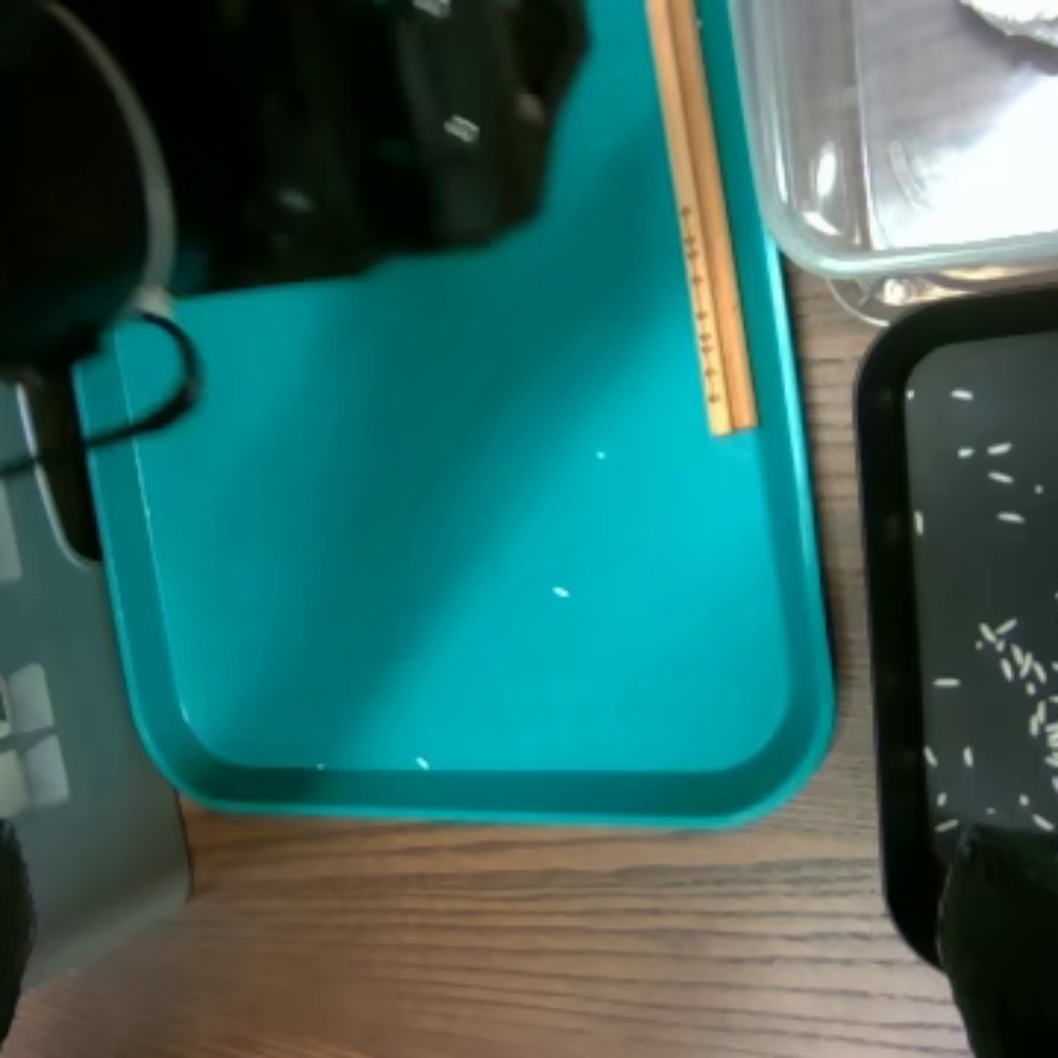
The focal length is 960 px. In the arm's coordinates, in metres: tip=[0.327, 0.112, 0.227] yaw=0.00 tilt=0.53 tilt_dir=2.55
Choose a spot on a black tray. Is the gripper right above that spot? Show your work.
Black tray: pixel (1056, 351)
Spot straight below the gripper: (798, 549)
Error right in the image ≈ 0.065 m
Error up in the image ≈ 0.059 m
Image right, in the arm's axes = (cos(yaw), sin(yaw)) = (cos(0.00), sin(0.00)) = (1.000, 0.000)
Image up, in the arm's axes = (-sin(yaw), cos(yaw)) = (0.000, 1.000)
Move = error right · image right + error up · image up = 0.065 · (1.000, 0.000) + 0.059 · (0.000, 1.000) = (0.065, 0.059) m
Target = tip + move = (0.327, 0.112) + (0.065, 0.059) = (0.392, 0.171) m
Distance to move = √(0.065² + 0.059²) = 0.088 m
Lined up (within 0.02 m)? 0.088 ≥ 0.02, so no
